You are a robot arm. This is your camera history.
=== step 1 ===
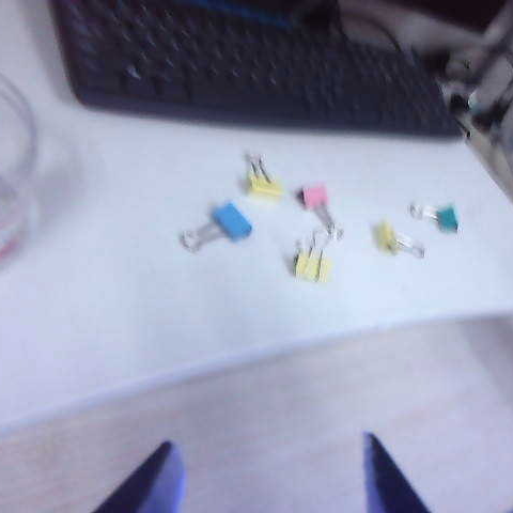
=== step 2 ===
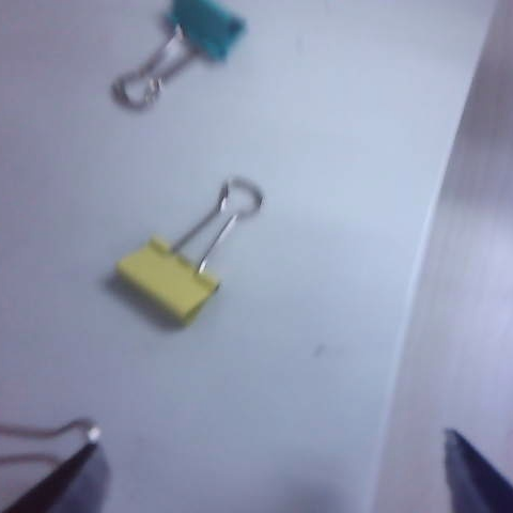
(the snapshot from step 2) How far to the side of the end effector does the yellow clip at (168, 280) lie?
left by 3.4 centimeters
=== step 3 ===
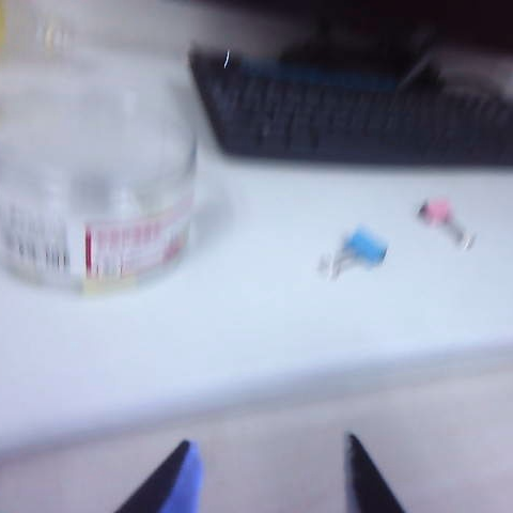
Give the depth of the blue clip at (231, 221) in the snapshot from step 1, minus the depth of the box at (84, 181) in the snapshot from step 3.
12.2 centimeters
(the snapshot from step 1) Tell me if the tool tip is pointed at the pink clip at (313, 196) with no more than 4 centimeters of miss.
no
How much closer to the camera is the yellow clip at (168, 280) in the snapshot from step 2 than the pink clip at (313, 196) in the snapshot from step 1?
24.7 centimeters
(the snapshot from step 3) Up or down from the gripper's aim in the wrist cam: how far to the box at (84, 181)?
up by 0.9 centimeters
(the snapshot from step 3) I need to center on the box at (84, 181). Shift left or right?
left
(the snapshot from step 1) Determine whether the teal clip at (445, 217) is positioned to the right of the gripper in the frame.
yes
